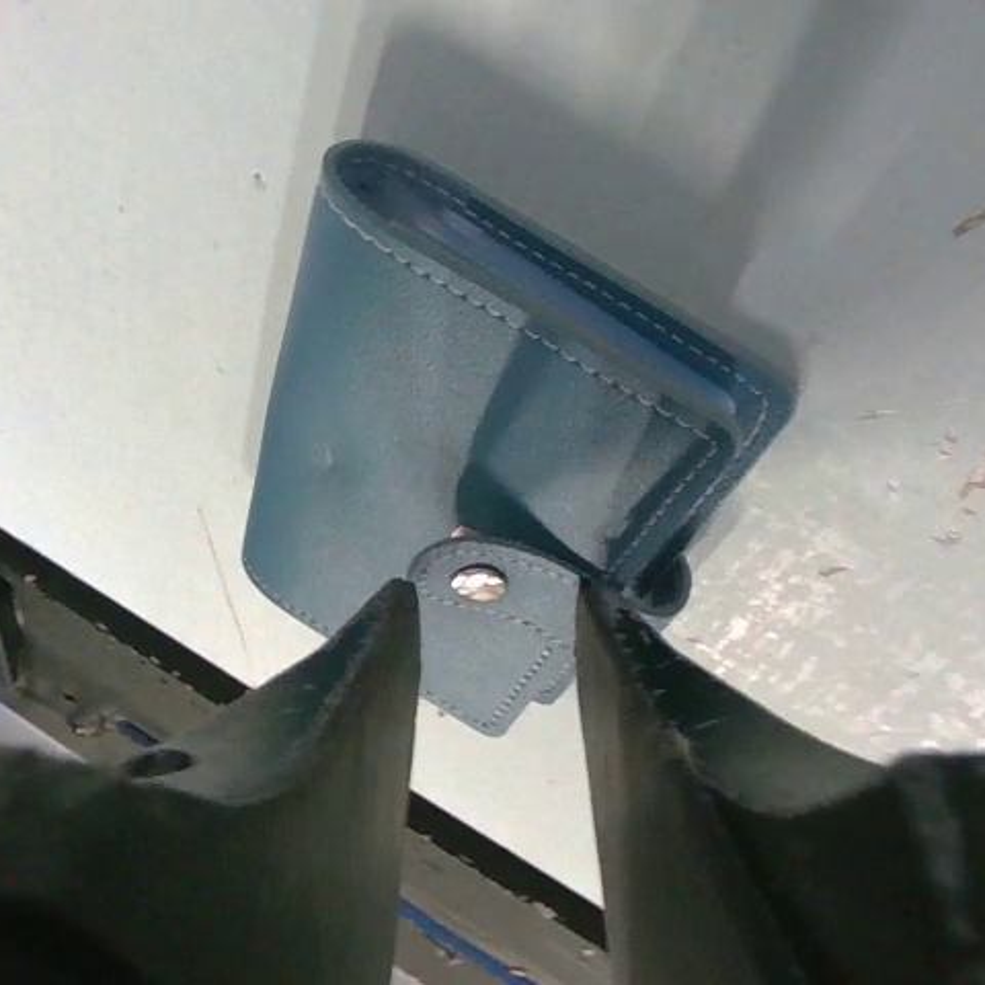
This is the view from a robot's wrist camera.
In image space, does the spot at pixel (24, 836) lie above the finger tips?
No.
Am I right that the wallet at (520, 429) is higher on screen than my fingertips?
Yes.
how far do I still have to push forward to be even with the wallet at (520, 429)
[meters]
~0.013 m.
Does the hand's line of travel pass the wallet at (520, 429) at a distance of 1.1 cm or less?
No.
